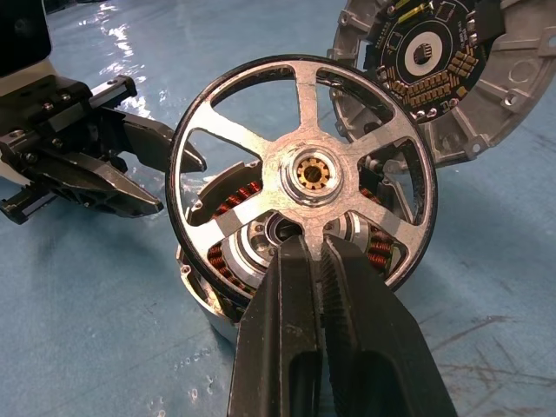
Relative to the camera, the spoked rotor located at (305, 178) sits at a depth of 9.8cm.
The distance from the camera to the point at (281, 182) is 9.8cm.
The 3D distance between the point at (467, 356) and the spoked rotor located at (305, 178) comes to 9.2cm.
